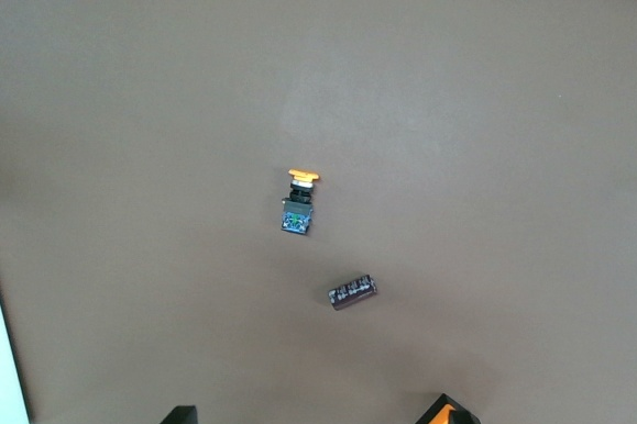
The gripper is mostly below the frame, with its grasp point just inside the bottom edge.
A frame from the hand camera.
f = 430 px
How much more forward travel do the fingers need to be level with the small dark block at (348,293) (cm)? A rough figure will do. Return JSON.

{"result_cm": 41}

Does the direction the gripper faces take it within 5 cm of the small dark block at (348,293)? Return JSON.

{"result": true}

